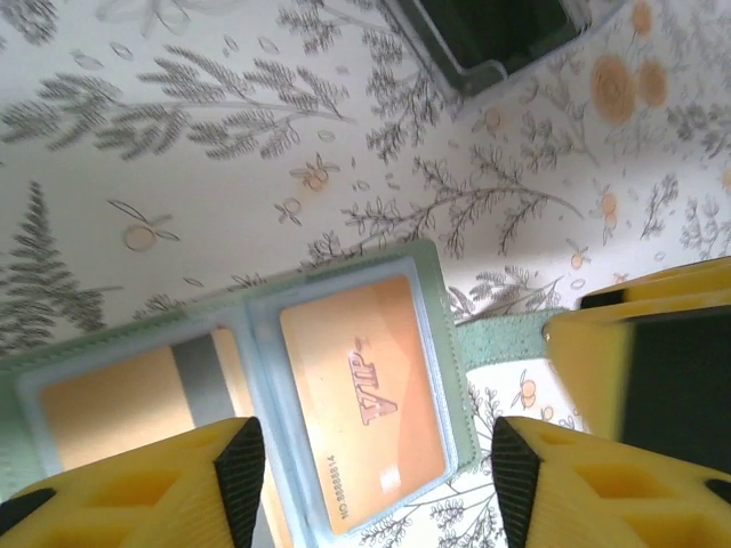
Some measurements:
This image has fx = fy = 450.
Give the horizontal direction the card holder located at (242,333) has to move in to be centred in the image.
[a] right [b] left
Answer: a
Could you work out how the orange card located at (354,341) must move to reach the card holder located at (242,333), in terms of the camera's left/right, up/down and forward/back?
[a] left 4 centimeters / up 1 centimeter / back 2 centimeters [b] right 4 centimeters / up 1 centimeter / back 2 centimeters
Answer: a
